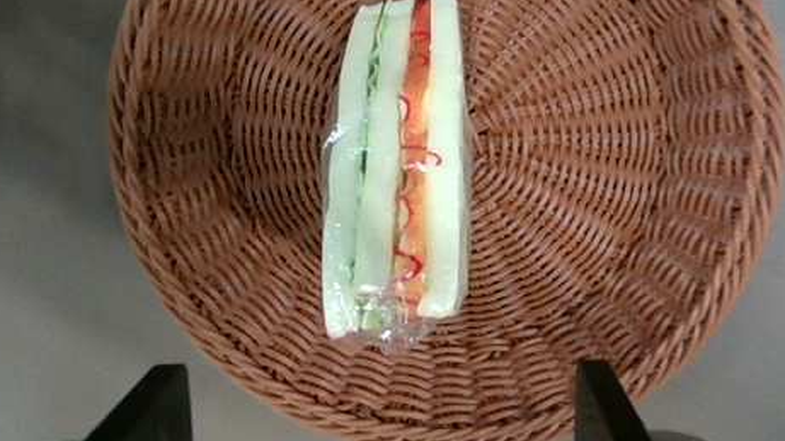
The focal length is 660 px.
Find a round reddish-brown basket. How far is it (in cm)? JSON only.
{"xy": [627, 96], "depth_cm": 31.2}
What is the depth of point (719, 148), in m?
0.292
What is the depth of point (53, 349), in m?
0.371
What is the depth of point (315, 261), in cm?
33.8
